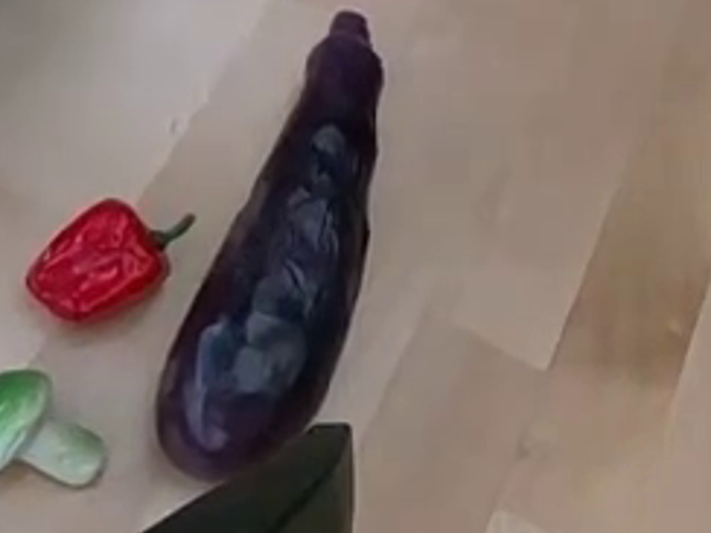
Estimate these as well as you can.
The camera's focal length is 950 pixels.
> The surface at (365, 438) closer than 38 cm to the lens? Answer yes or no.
yes
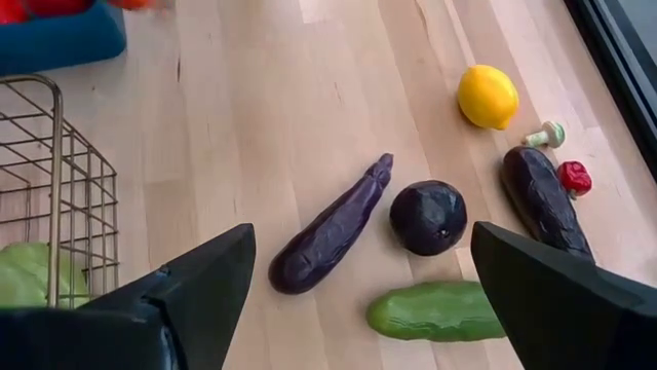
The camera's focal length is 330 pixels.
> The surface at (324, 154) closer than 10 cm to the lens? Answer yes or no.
no
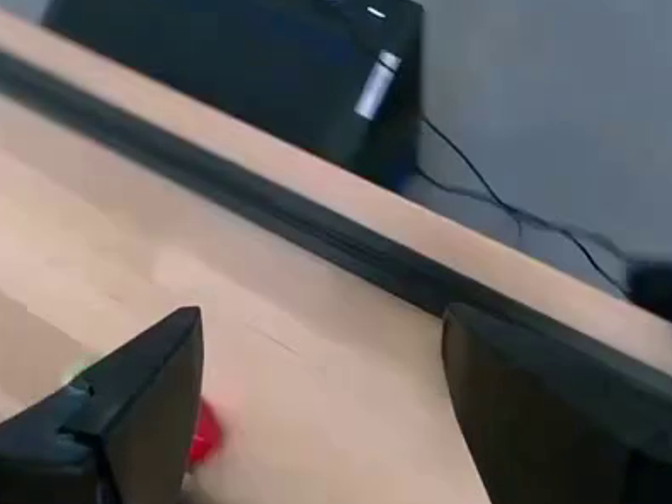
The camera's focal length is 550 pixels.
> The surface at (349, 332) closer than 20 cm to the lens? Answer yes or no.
no
